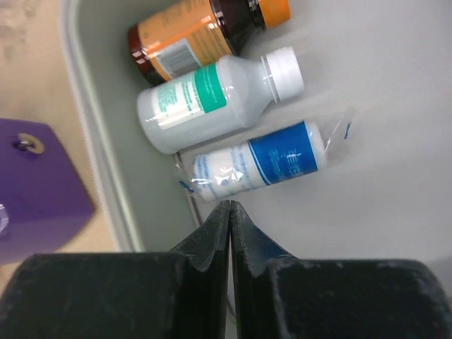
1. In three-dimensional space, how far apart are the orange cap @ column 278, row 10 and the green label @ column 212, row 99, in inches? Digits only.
2.6
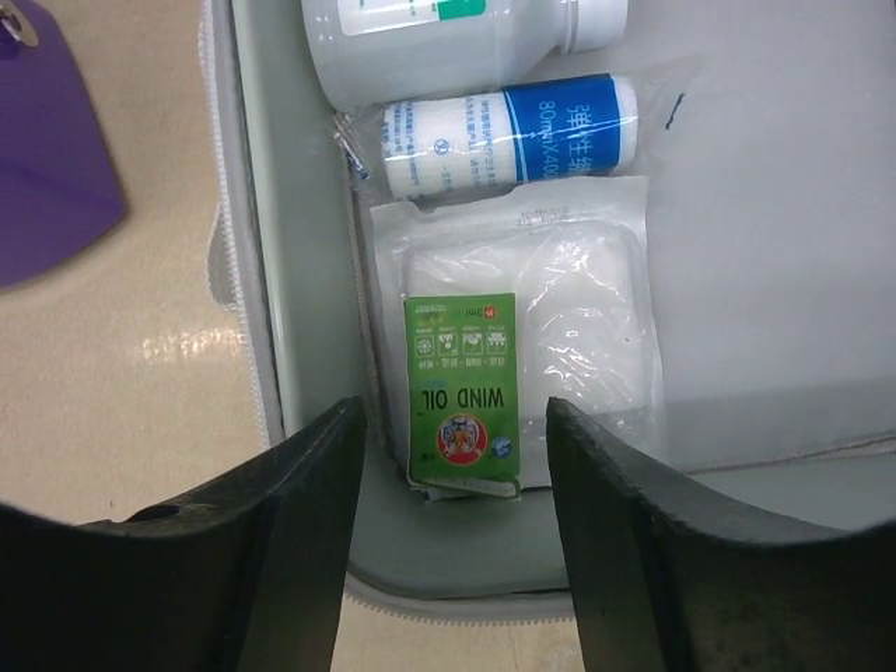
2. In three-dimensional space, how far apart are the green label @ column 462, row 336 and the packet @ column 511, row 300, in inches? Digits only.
0.8
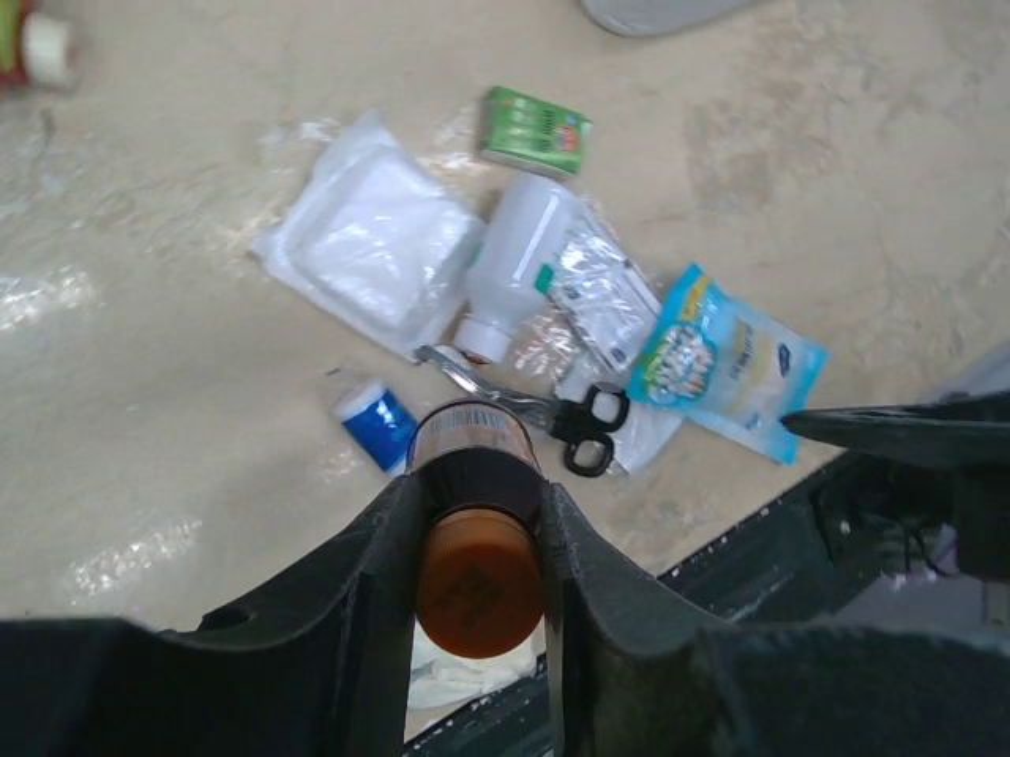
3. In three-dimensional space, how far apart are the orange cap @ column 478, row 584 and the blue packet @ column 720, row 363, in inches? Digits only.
13.0
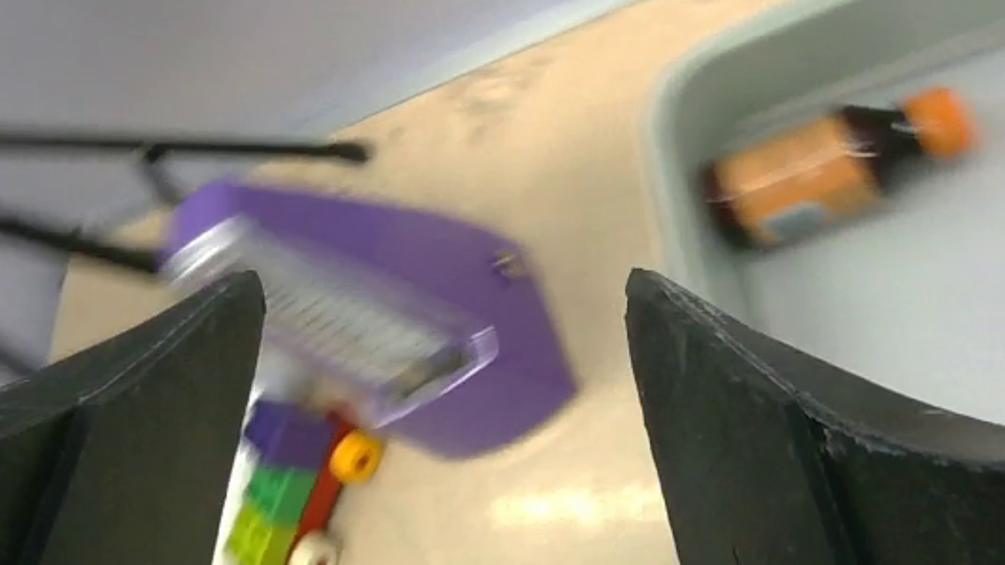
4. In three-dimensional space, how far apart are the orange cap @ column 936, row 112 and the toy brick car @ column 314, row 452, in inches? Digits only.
13.8
